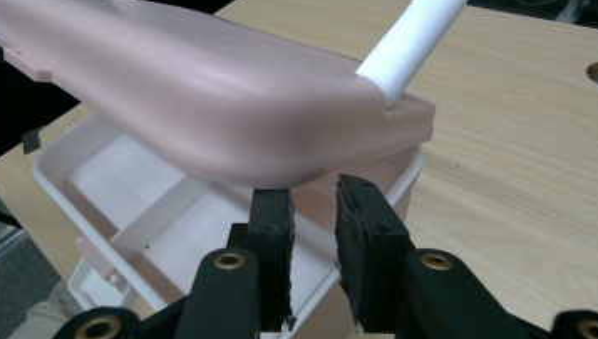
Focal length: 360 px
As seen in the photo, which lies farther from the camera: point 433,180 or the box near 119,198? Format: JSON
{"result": "point 433,180"}

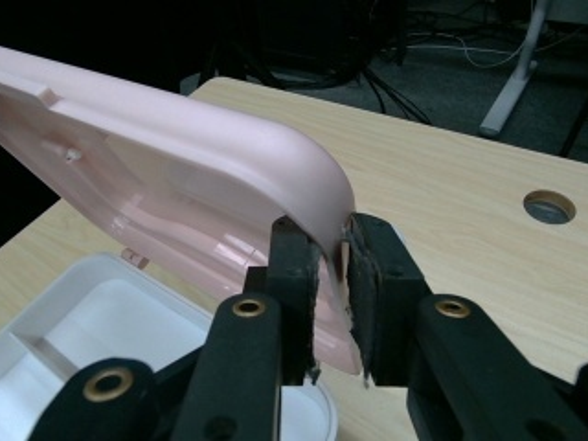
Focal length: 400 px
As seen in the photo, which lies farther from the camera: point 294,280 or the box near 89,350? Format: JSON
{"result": "box near 89,350"}

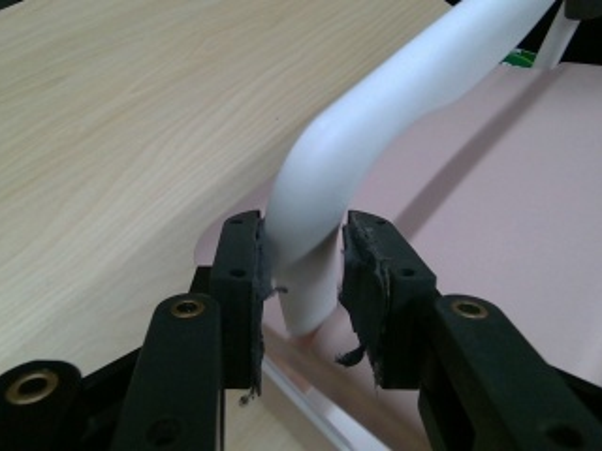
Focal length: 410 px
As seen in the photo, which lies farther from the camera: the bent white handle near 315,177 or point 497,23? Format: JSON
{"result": "point 497,23"}

